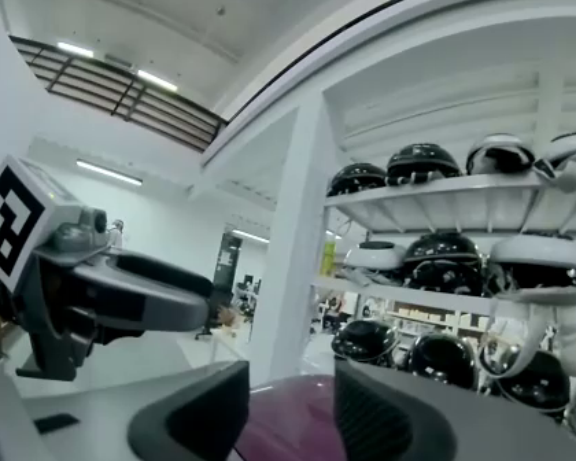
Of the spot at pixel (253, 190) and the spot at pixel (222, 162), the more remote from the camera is the spot at pixel (253, 190).
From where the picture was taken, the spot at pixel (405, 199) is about 0.9 m away.
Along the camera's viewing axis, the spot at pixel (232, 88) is 4.5 m out.
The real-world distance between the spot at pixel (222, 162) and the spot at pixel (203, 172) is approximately 0.8 m.
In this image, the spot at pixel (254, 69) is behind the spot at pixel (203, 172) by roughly 0.7 m.
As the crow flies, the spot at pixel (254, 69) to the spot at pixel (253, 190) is 2.6 m.
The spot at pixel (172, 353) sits 2.1 m from the camera.
